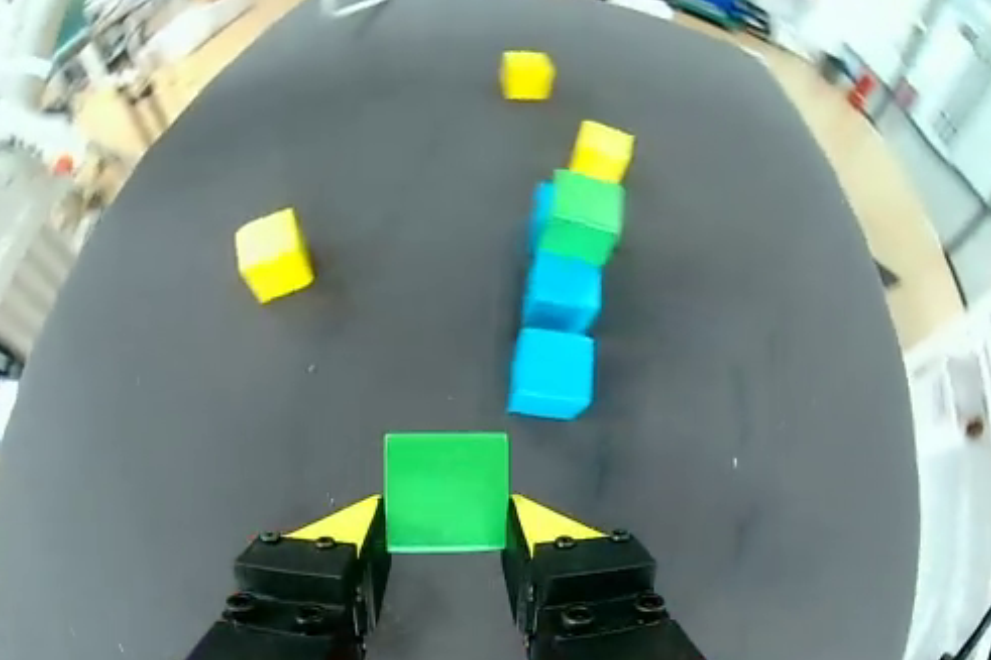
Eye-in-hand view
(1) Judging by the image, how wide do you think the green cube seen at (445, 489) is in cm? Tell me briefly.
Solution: Around 3.0 cm, I'd say.
